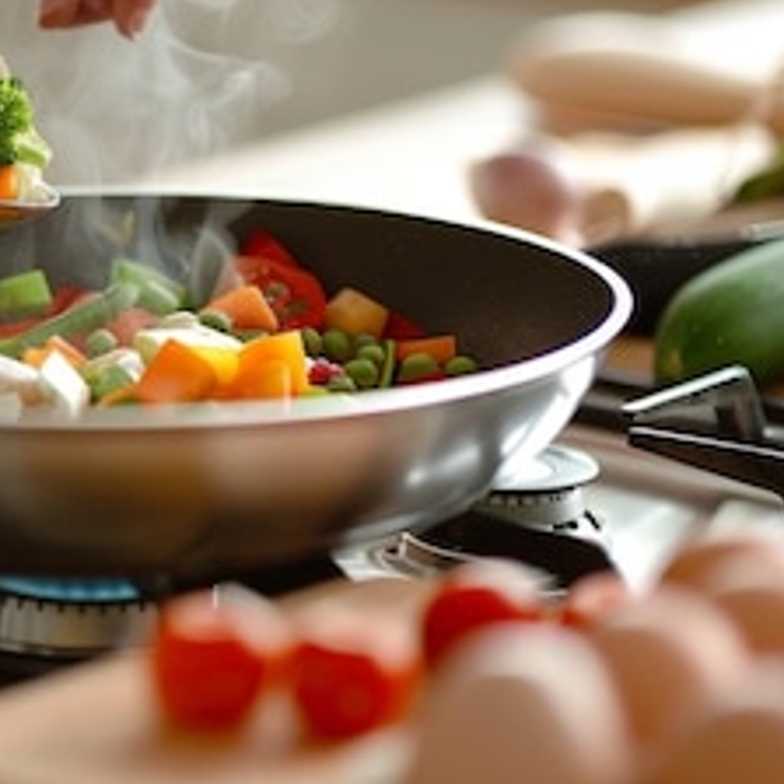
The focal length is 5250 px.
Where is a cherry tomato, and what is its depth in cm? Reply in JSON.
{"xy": [215, 656], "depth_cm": 115.0}
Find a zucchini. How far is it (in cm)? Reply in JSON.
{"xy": [778, 295], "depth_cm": 153.9}
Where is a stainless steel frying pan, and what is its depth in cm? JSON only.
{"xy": [96, 456], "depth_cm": 121.5}
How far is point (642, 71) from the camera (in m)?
1.966
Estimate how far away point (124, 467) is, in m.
1.218
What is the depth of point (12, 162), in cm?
146.0
